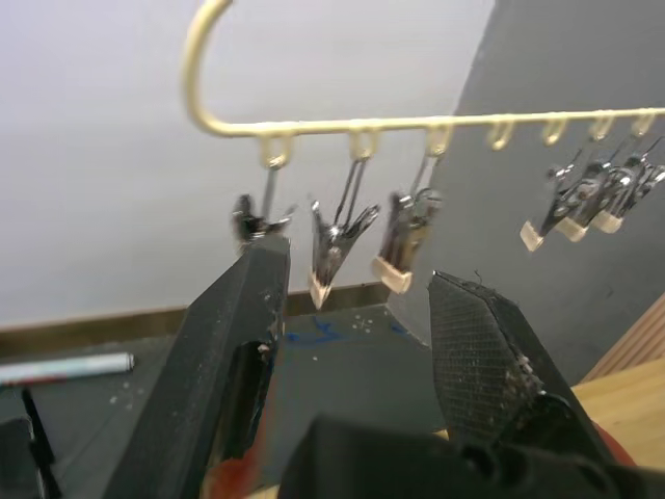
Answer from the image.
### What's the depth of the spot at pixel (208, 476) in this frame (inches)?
about 2.6 inches

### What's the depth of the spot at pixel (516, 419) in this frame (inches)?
about 2.6 inches

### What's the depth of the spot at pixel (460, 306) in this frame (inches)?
about 3.5 inches

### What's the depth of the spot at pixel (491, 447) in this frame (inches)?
about 2.2 inches

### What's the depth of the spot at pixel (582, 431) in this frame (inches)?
about 2.5 inches

